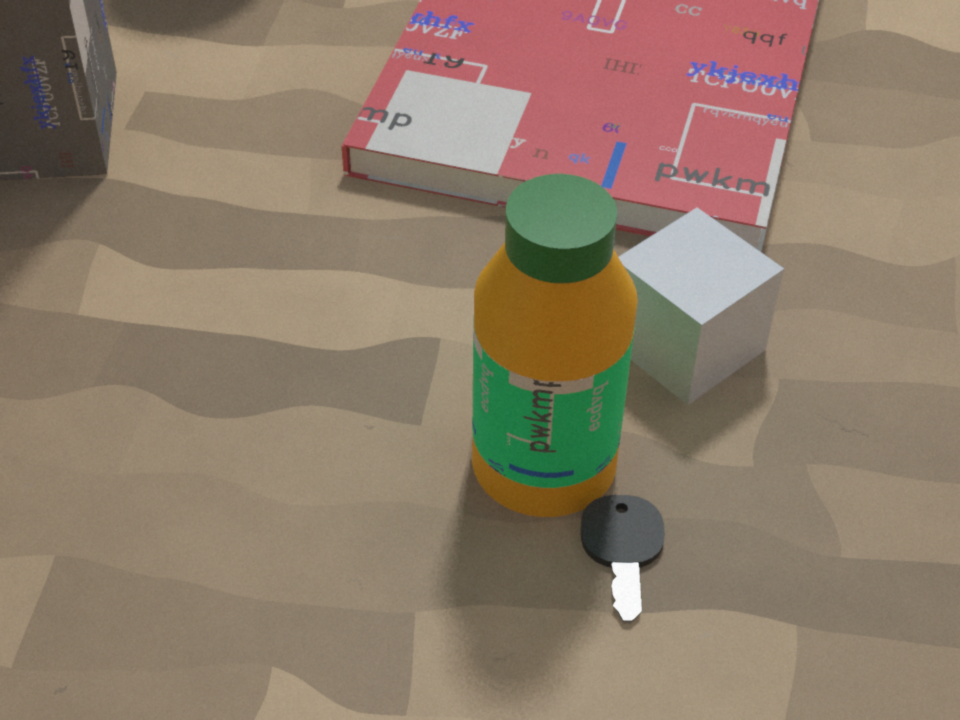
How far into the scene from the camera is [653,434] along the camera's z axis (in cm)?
49.2

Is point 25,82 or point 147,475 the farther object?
point 25,82

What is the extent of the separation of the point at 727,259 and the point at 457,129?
0.132 metres

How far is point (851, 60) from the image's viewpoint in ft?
2.067

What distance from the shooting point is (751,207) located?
0.544 m

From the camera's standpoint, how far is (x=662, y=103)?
584 mm

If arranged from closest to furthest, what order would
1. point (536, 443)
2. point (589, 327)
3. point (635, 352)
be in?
point (589, 327) → point (536, 443) → point (635, 352)

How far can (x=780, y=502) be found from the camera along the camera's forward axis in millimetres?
474

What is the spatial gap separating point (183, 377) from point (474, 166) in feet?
0.441

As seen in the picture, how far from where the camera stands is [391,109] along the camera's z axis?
58.0 cm

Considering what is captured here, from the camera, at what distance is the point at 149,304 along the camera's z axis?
530 mm

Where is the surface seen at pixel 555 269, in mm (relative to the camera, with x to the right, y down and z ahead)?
(20, -24, 402)

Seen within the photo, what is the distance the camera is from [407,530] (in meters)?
0.465

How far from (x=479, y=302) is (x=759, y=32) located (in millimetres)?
252

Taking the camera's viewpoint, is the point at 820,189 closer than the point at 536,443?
No

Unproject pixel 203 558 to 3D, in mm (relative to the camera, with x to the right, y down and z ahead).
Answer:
(-84, 60, 458)

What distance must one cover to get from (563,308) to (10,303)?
22.2 cm
